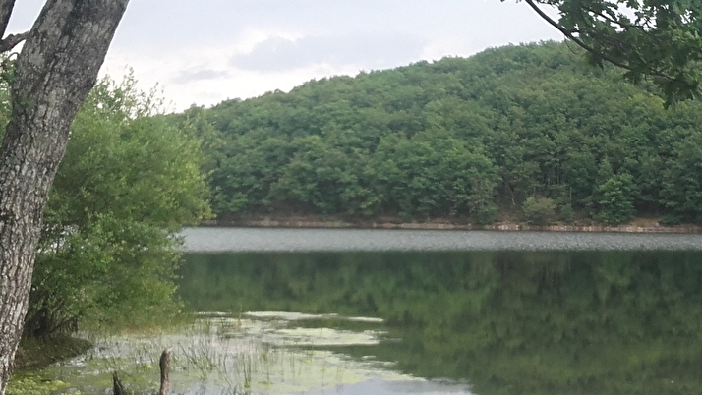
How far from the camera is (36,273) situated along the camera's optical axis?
63.6 feet

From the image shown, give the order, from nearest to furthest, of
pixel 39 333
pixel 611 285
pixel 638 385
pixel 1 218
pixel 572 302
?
pixel 1 218
pixel 638 385
pixel 39 333
pixel 572 302
pixel 611 285

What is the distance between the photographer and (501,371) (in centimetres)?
1947

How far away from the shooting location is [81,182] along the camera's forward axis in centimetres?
2030

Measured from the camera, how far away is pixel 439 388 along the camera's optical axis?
17.6 metres

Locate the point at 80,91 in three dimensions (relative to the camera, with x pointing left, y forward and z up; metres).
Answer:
(1.68, 7.22, 0.66)

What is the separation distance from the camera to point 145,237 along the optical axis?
20585mm

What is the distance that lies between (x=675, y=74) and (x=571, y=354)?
14.4 m

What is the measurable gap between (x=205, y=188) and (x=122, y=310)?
14.2ft

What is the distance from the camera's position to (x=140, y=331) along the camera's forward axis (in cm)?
2431

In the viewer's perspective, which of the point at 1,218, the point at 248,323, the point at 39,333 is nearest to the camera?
the point at 1,218

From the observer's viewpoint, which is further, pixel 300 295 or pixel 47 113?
pixel 300 295

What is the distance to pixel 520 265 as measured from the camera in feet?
157

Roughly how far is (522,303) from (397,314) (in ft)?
15.0

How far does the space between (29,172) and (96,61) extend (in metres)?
0.83

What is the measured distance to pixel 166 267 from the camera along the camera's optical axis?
2192 centimetres

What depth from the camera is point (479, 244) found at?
236 feet

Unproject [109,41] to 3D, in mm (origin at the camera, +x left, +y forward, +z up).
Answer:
(1527, 7370, 996)

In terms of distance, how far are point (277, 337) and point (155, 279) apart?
321 centimetres

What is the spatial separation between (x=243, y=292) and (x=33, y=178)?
92.6 feet

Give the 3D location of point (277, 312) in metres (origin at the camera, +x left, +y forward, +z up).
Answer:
(1.89, 29.02, -3.07)

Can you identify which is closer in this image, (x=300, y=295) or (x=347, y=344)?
(x=347, y=344)

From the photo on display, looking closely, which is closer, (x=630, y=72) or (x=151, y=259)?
(x=630, y=72)
